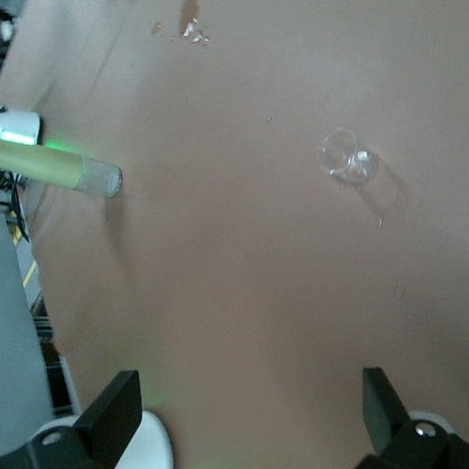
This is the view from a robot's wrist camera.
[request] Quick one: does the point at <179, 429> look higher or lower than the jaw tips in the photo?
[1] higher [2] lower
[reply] 2
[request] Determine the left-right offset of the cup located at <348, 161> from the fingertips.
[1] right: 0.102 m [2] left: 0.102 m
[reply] 1
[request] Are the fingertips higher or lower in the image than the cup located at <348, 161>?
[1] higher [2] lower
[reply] 2
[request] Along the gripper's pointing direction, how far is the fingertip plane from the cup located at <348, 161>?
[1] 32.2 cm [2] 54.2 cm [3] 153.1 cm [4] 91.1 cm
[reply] 1
